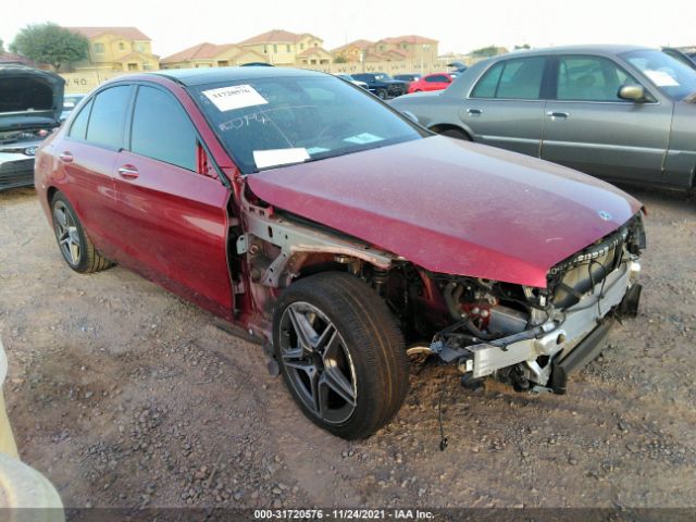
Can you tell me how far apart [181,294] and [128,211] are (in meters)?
0.66

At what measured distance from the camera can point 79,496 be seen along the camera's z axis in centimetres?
234

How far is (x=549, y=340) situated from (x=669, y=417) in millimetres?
974

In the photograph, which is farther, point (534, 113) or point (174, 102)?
point (534, 113)

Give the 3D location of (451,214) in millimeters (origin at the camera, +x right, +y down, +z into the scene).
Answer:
(441, -196, 2299)

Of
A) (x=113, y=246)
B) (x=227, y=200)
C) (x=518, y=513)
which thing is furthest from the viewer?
(x=113, y=246)

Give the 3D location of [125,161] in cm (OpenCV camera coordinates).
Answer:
(-146, -65, 355)

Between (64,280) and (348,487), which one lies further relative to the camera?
(64,280)

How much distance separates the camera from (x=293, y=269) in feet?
8.98

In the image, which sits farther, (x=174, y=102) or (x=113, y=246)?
(x=113, y=246)

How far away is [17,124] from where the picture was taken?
25.5 ft

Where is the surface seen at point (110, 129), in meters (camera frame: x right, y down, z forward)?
(-1.70, -0.94, 3.87)

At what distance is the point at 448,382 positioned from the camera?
2961mm

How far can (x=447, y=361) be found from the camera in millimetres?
2203

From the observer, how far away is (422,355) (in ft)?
9.90

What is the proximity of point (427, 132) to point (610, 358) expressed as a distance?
1883 mm

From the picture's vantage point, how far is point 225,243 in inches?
110

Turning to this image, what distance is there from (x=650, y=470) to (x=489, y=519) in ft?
2.52

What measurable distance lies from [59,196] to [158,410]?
2615 millimetres

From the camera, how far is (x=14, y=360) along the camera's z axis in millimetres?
3391

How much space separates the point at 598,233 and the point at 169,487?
216 cm

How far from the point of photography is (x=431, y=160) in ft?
9.94

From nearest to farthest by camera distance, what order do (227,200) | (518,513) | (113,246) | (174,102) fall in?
(518,513)
(227,200)
(174,102)
(113,246)
